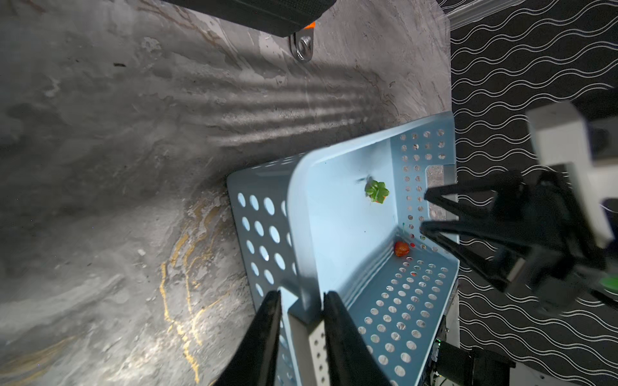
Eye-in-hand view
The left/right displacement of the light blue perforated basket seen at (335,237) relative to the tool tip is 3.3 cm right.
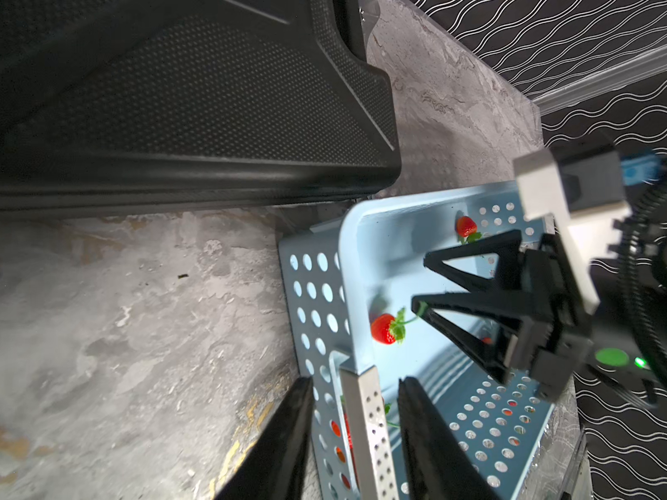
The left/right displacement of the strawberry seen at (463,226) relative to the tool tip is 12.1 cm right.
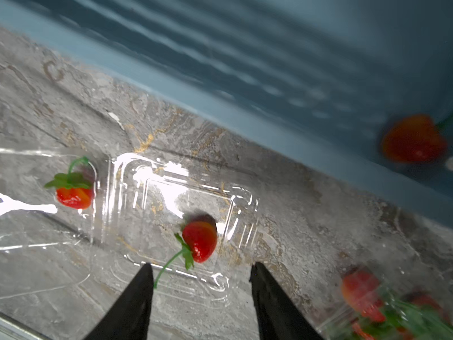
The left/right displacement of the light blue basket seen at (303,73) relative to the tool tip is 5.8 cm right.
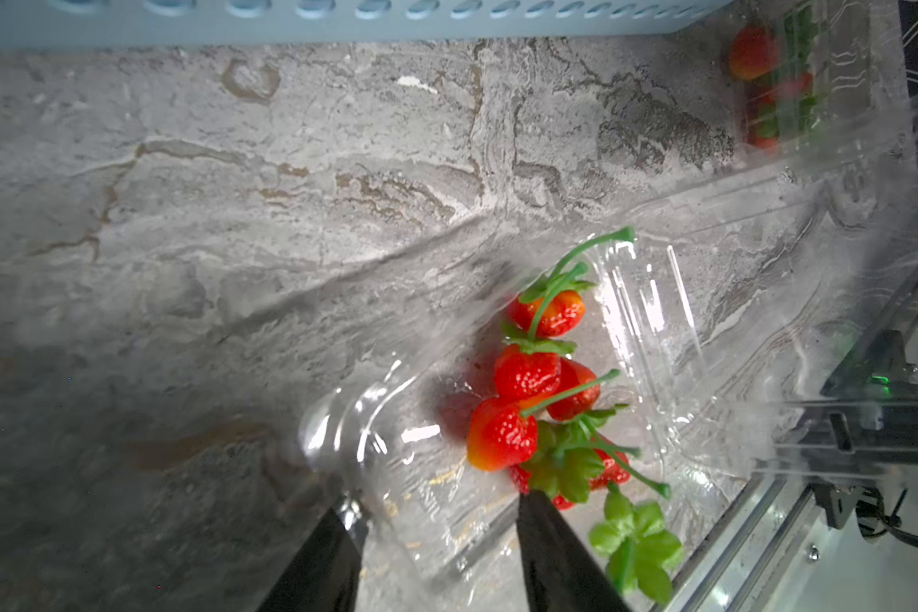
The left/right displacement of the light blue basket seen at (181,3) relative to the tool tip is 5.8 cm left.
